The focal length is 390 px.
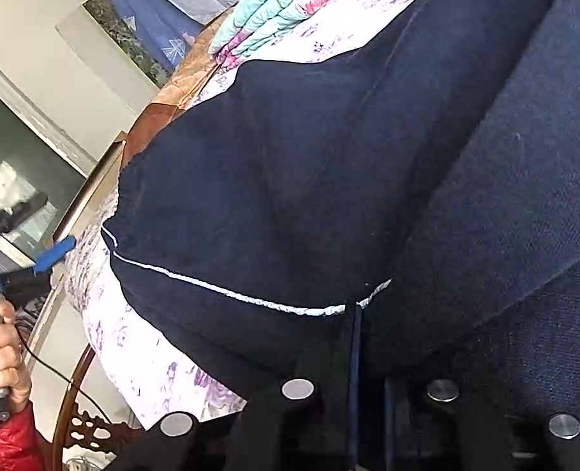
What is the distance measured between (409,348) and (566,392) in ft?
0.139

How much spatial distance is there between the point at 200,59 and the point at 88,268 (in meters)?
0.573

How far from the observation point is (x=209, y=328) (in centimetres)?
17.2

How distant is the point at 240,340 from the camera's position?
15.6cm

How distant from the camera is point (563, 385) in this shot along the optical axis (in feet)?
0.226

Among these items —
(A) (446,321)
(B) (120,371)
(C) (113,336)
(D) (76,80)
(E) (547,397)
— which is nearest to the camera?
(E) (547,397)

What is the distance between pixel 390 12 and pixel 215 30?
30.88 inches

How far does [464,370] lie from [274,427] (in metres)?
0.050

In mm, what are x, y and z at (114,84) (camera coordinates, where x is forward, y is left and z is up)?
(1689, 890, 702)

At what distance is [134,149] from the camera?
3.084ft

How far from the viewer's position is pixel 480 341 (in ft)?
0.288

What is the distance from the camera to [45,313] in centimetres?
131.3

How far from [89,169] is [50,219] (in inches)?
12.25

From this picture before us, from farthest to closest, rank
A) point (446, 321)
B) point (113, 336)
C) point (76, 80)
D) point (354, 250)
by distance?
1. point (76, 80)
2. point (113, 336)
3. point (354, 250)
4. point (446, 321)

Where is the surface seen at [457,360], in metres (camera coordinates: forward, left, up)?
(0.090, -0.041, -0.033)

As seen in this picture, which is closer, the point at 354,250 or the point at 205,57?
the point at 354,250

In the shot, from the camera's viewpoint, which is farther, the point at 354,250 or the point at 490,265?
the point at 354,250

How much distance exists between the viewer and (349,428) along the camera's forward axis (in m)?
0.068

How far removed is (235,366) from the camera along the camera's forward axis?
0.155 metres

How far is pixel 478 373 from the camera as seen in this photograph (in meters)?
0.085

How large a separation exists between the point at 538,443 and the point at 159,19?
176.1 cm

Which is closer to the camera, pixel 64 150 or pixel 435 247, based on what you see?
pixel 435 247

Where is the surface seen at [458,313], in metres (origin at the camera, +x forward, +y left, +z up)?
(0.089, -0.041, -0.020)
